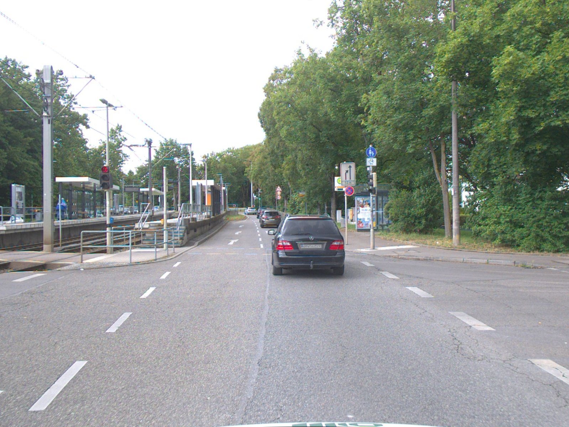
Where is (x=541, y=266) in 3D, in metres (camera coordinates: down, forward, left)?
(1.50, 16.76, -7.64)

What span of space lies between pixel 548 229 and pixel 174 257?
13177 mm

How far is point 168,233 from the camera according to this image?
912 inches

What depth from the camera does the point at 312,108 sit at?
4180 centimetres

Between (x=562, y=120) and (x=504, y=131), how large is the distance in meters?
2.07

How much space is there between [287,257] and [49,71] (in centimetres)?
1705

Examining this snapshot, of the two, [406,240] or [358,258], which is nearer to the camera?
[358,258]

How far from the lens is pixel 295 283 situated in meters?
12.6

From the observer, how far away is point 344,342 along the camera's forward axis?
6.80m

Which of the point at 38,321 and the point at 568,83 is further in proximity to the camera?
the point at 568,83

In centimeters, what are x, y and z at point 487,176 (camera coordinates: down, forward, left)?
(-140, 2260, -807)

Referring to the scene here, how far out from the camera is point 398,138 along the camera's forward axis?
25.7m

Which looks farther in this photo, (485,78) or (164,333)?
(485,78)

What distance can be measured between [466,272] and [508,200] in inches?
318

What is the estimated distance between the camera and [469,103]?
2045 cm

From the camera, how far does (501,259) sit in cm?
1742

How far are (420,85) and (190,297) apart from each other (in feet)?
50.7

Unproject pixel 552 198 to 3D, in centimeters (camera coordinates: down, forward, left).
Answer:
(-51, 2007, -952)

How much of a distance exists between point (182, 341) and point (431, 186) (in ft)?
79.9

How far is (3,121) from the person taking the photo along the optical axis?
54.3 meters

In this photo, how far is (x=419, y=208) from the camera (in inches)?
1153

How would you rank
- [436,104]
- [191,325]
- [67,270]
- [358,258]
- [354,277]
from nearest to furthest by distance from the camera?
[191,325] → [354,277] → [67,270] → [358,258] → [436,104]

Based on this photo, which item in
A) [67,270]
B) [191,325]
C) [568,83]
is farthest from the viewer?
[568,83]
